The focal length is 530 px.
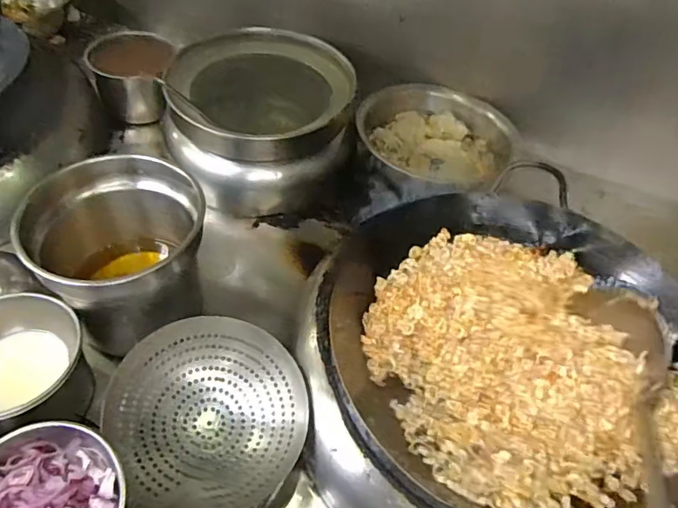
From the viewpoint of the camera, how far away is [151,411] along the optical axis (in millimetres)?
662

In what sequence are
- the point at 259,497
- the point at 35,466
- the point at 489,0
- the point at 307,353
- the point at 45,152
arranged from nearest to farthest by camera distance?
the point at 35,466 < the point at 259,497 < the point at 307,353 < the point at 45,152 < the point at 489,0

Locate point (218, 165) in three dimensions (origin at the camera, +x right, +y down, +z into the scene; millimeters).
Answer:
(-229, -167, 994)

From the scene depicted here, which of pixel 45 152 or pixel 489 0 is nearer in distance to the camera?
pixel 45 152

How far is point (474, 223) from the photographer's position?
77.1 centimetres

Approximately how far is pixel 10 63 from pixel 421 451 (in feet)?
3.208

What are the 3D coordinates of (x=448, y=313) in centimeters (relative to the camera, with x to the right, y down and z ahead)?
(13.5, 7.4, 67.6)

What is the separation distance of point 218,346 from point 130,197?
0.797 ft

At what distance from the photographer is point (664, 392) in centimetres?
63.6

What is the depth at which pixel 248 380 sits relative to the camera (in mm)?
704

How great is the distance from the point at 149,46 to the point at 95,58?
0.449ft

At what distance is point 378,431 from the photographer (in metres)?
0.571

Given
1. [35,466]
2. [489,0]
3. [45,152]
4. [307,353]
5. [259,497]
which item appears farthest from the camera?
[489,0]

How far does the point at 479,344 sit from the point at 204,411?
1.171ft

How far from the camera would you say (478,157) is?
3.377 feet

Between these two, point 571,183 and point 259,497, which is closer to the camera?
point 259,497

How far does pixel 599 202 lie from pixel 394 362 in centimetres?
68.9

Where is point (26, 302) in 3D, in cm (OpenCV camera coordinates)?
(-43.1, 6.7, 70.6)

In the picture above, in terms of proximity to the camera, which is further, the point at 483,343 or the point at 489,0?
the point at 489,0

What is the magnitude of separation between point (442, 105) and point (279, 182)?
38.2cm

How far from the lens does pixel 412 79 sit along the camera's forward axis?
3.761 ft

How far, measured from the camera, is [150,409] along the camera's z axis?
2.170 ft

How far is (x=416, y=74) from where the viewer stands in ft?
3.735
